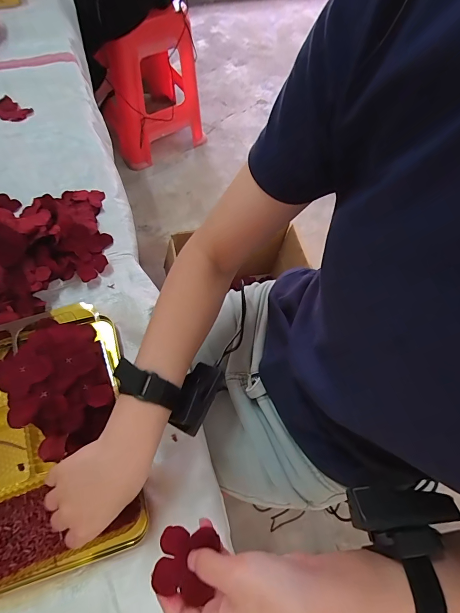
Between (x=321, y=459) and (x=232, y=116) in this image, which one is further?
(x=232, y=116)

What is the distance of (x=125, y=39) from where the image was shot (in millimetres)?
1065

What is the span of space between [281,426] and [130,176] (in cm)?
130.6

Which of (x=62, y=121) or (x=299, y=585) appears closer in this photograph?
(x=299, y=585)

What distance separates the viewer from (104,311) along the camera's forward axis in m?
0.425

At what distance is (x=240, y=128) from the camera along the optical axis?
1.549 m

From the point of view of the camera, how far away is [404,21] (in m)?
0.150

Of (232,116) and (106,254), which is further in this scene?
(232,116)

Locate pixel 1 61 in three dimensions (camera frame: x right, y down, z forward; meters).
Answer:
(-0.466, -0.497, 0.641)

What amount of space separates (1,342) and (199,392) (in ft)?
0.867

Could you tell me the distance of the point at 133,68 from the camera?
1129 millimetres

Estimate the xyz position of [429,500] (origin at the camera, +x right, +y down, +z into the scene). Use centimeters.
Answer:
(14.7, 14.4, 24.0)

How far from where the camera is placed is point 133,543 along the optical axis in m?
0.318

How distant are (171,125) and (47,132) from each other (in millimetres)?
867

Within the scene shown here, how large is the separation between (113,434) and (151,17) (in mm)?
1265

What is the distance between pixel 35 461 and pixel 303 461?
0.291m

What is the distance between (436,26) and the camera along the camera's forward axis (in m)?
0.138

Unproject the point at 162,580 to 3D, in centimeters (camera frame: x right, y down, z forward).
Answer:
(-5.2, 21.1, 23.9)

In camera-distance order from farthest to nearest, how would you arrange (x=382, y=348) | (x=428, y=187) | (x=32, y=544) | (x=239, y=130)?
(x=239, y=130)
(x=32, y=544)
(x=382, y=348)
(x=428, y=187)

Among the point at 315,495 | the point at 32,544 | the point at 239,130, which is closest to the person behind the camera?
the point at 32,544

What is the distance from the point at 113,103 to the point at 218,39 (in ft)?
3.395

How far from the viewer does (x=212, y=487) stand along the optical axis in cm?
35.3

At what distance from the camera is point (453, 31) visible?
134 mm
